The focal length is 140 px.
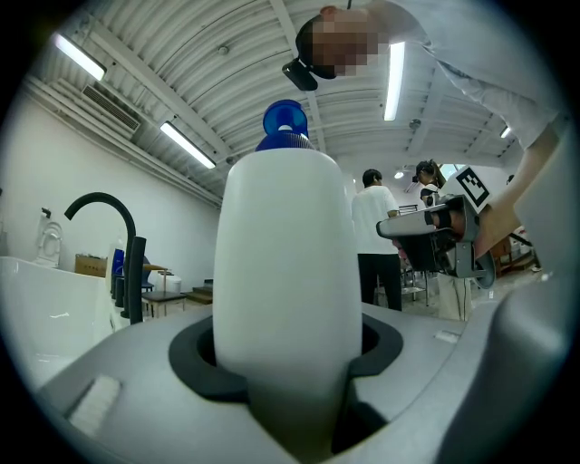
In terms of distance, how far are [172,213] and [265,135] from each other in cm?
260.4

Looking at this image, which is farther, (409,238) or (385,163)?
(385,163)

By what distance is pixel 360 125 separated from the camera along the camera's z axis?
1801 mm

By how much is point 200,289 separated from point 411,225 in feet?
11.99

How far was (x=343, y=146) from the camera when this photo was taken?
227.7 cm

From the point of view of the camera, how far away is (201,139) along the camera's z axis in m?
1.94

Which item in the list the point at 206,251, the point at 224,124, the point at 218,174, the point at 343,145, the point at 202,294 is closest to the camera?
the point at 224,124

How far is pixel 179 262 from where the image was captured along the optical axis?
8.554ft

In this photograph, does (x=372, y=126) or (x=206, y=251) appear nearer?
(x=372, y=126)

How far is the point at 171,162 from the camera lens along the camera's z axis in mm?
2309

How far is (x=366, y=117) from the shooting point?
5.382 ft

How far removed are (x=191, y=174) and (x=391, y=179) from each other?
335.66 inches

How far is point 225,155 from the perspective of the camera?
87.25 inches

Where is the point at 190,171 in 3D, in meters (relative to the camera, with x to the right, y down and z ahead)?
(-2.322, -1.413, 2.698)

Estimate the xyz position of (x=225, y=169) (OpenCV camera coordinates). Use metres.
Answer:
(-1.456, -1.410, 2.834)

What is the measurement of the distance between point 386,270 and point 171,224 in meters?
3.77

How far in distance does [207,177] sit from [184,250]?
1.88 meters

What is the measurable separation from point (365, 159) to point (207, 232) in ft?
14.03

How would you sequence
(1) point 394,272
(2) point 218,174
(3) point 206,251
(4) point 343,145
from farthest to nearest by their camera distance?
(3) point 206,251 → (2) point 218,174 → (4) point 343,145 → (1) point 394,272

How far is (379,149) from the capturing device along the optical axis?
87.36 inches

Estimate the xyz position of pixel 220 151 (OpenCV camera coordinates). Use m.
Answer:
(-1.216, -1.425, 2.108)

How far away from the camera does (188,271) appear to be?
2.77m

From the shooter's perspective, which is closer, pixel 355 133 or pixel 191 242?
pixel 355 133
